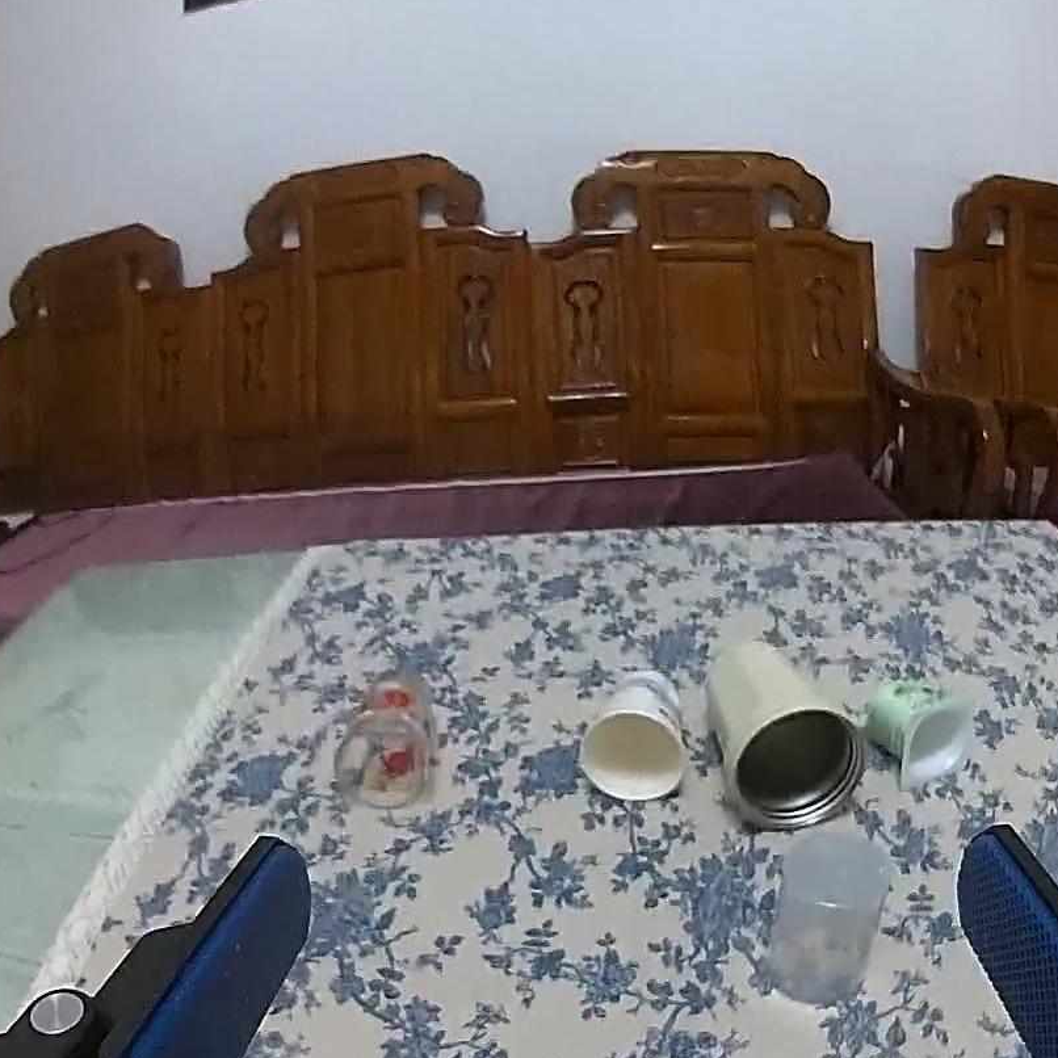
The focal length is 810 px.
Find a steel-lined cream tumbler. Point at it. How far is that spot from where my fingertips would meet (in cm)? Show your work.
Where the fingertips would meet: pixel (634, 821), depth ≈ 13.1 cm
Steel-lined cream tumbler: pixel (782, 751), depth ≈ 54.0 cm
Forward = object depth − fingertip depth = 54.0 − 13.1 = 40.9 cm
Right of the fingertips ≈ 10.1 cm
Down from the fingertips ≈ 6.1 cm
Total distance = √(forward² + right² + down²) = √(40.9² + 10.1² + 6.1²) = 42.6 cm
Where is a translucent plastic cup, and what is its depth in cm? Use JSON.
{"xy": [825, 935], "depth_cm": 36.6}
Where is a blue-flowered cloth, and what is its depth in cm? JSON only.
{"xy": [586, 1046], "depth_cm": 37.3}
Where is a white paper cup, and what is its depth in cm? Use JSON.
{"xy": [634, 738], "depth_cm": 54.0}
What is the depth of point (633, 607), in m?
0.812
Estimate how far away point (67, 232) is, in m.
1.424
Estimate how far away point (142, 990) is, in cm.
7.1
